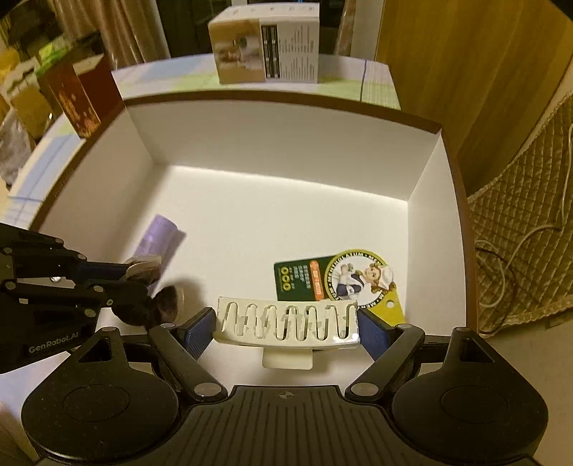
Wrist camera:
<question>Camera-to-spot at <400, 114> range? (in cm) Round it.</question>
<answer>approximately 20 centimetres</answer>
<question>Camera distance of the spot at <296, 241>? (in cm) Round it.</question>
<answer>approximately 27 centimetres</answer>
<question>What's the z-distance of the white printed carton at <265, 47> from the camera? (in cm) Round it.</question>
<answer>approximately 35 centimetres</answer>
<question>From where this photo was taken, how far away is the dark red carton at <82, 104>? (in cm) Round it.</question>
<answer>approximately 30 centimetres</answer>
